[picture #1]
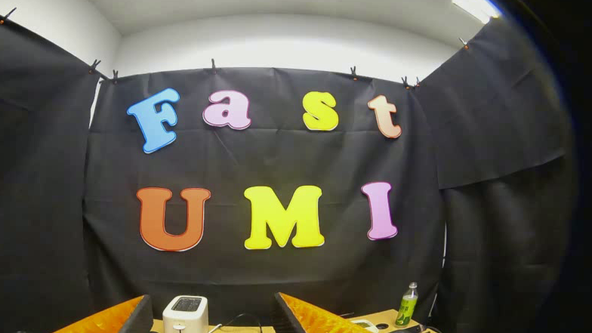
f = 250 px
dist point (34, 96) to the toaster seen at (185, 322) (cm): 115
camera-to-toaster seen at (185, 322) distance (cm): 48
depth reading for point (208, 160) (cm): 100
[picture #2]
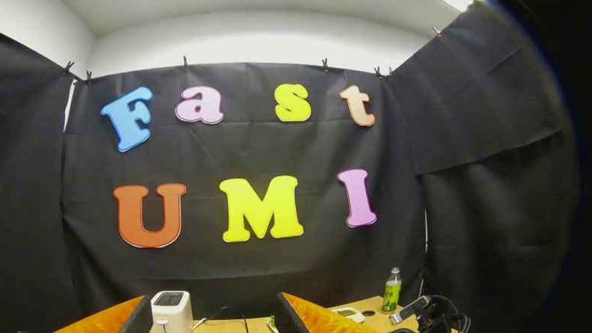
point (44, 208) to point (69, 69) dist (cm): 92
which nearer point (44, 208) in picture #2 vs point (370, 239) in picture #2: point (44, 208) in picture #2
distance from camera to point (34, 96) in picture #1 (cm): 50
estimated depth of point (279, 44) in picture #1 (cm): 180
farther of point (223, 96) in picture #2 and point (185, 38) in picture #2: point (185, 38) in picture #2
